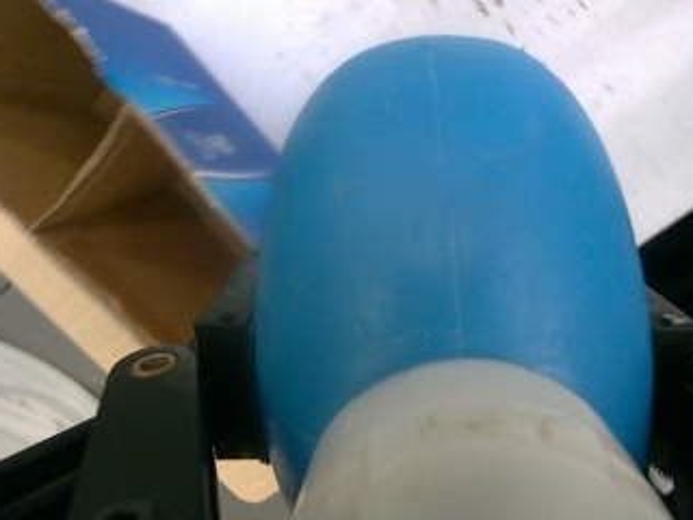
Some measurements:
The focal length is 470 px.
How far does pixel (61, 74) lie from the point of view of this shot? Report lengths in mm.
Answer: Around 356 millimetres.
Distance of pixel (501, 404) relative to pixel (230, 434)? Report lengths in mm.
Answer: I get 51 millimetres.
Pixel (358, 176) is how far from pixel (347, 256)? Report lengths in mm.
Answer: Looks like 13 millimetres.
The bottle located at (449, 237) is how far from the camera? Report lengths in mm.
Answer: Approximately 67 millimetres.
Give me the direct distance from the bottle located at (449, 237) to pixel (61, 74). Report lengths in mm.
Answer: It comes to 389 millimetres.
